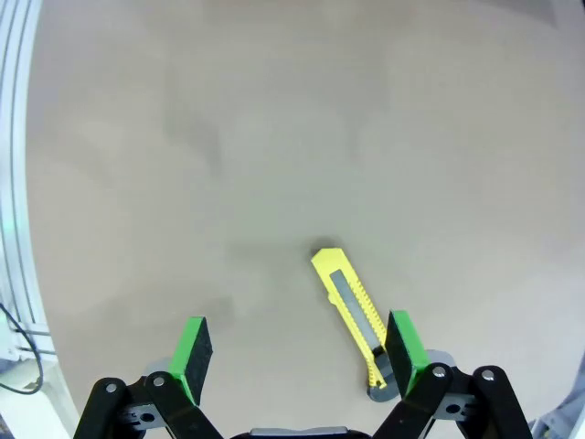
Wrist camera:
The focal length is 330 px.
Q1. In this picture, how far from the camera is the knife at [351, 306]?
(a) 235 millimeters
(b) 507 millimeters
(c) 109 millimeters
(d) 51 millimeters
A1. (a) 235 millimeters

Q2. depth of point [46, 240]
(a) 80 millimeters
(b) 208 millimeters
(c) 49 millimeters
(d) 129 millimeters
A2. (b) 208 millimeters

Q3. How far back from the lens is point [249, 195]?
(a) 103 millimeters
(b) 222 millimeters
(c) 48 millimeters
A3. (b) 222 millimeters

